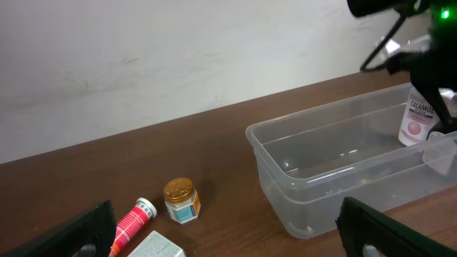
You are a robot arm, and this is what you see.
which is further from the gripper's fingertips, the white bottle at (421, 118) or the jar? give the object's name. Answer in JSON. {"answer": "white bottle"}
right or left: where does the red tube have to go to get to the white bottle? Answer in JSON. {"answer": "right"}
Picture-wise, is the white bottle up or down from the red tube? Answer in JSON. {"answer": "up"}
